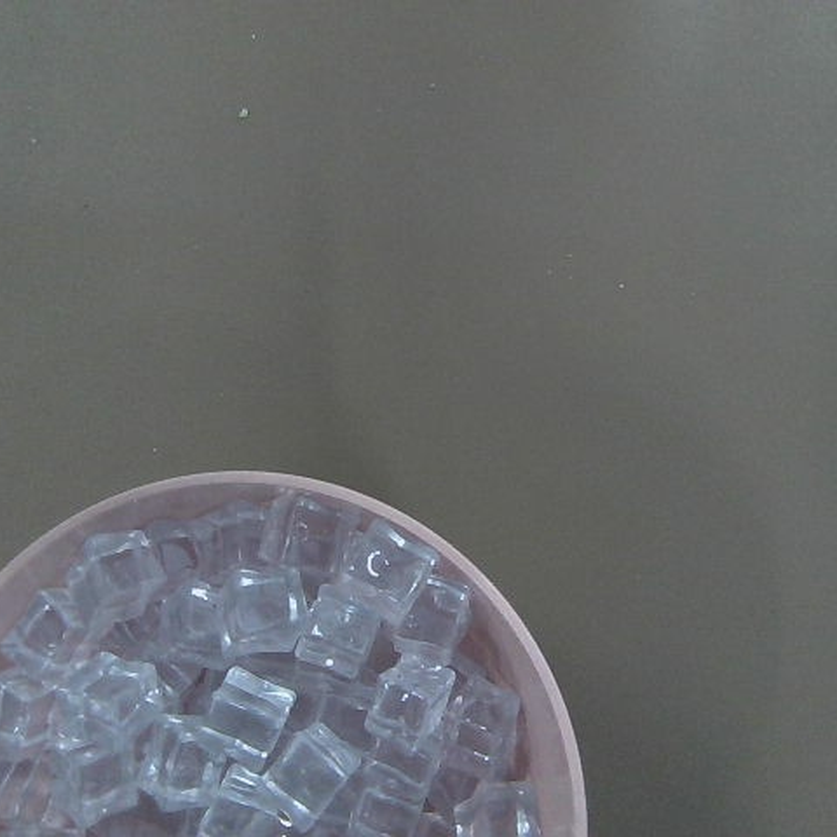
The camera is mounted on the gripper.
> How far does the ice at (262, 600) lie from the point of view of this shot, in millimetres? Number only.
263
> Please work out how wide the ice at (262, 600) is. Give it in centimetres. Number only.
2.6
